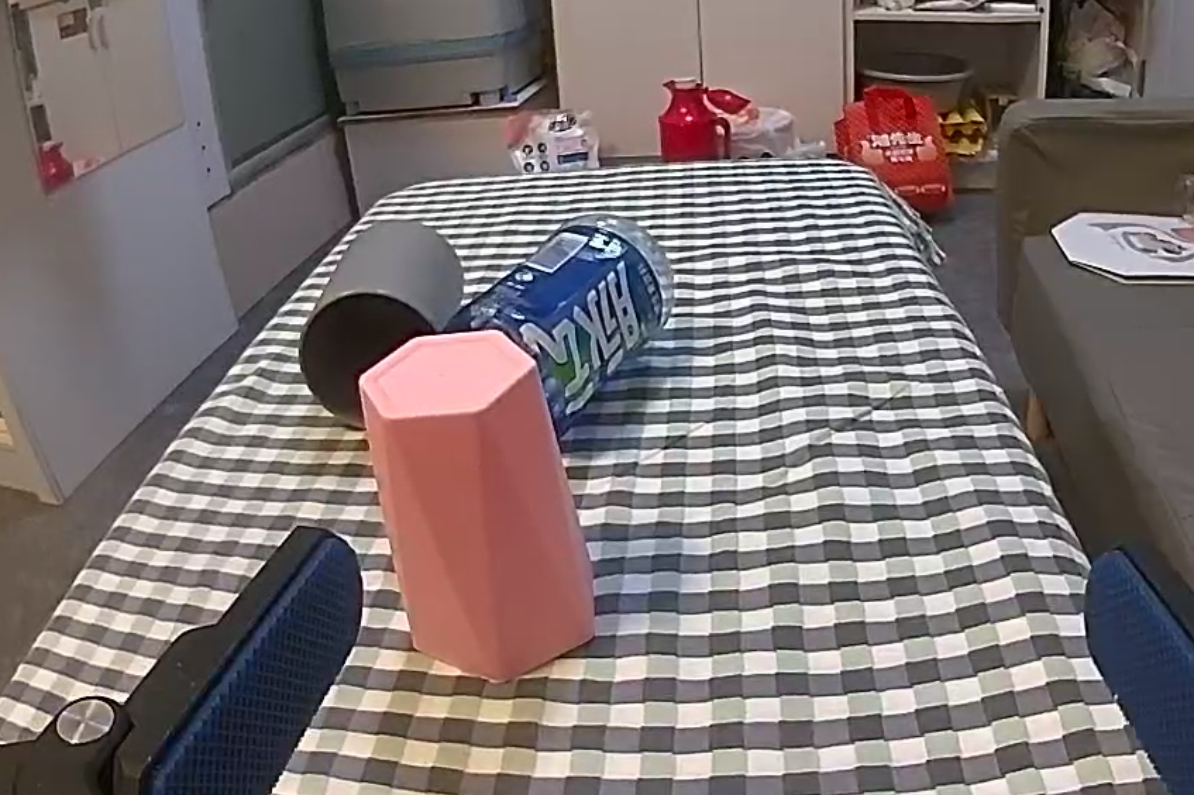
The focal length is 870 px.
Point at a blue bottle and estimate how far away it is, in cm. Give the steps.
Position in the image: (575, 322)
Edges: (520, 262), (629, 357)
Size in pixels = √((629 - 520)² + (357 - 262)²) = 145 px
True size ≈ 6.3 cm
Distance = focal length × true size / size in pixels = 870 × 6.3 / 145 = 37.8 cm
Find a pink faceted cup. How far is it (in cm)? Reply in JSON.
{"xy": [479, 505], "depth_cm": 23.0}
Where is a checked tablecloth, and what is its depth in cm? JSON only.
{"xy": [815, 695], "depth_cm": 24.3}
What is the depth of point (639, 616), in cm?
27.6
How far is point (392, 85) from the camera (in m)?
2.015
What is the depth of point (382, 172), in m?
2.116
